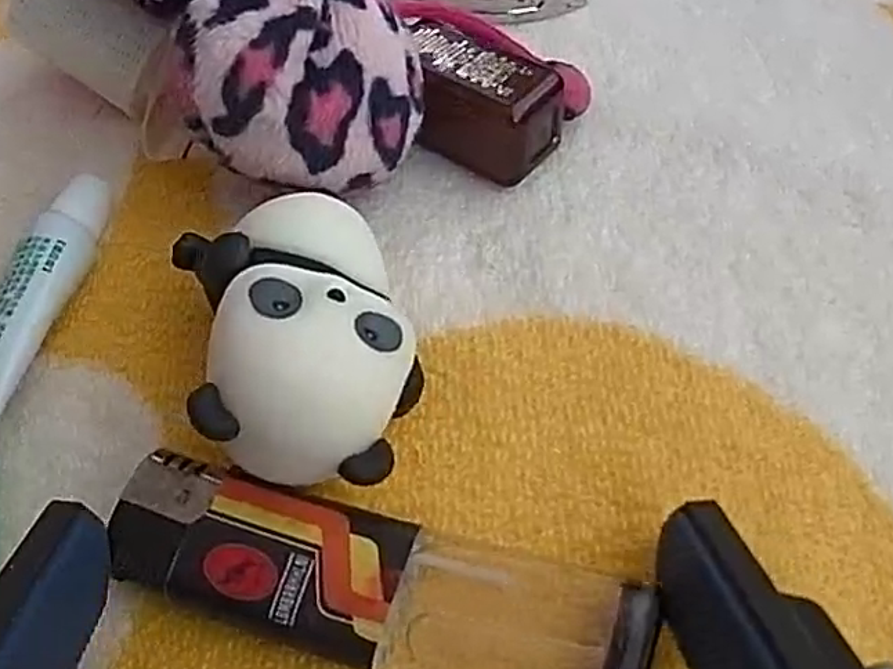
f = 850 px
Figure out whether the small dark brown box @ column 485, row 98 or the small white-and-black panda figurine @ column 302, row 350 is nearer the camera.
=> The small white-and-black panda figurine, it seems.
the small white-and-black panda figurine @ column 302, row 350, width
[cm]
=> I'd put it at 3 cm.
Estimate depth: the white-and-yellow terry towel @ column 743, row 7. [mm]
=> Roughly 196 mm from the viewpoint.
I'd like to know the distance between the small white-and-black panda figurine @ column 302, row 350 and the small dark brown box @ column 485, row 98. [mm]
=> Around 66 mm.
